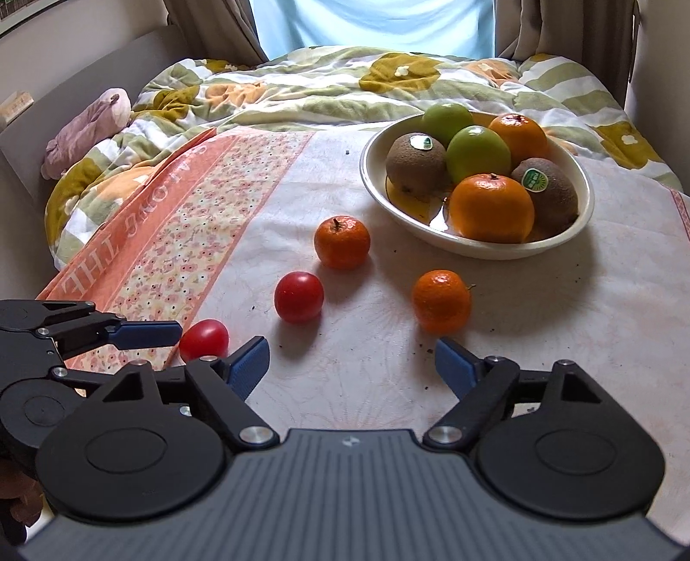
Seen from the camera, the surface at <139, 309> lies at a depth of nine inches.
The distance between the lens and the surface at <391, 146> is ten inches.
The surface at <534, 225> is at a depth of eight inches.
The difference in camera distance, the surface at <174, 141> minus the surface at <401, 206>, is twenty-four inches.
